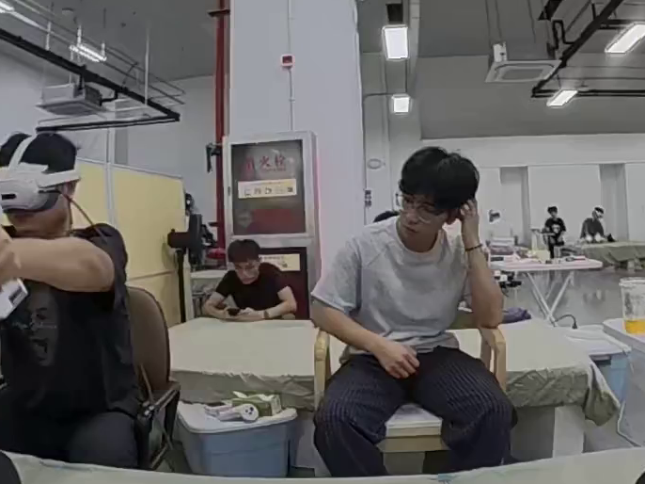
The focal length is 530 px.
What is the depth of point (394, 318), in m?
1.574
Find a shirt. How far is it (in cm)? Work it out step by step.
Position in the image: (397, 292)
Edge pixels: (339, 251), (458, 304)
Apparent span = sqrt((458 - 339)^2 + (304 - 251)^2) = 130 px
True span: about 40.0 cm
Distance from the camera = focal length * true span / apparent span = 530 * 40.0 / 130 = 163.1 cm
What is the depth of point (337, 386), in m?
1.433
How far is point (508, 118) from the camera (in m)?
9.861
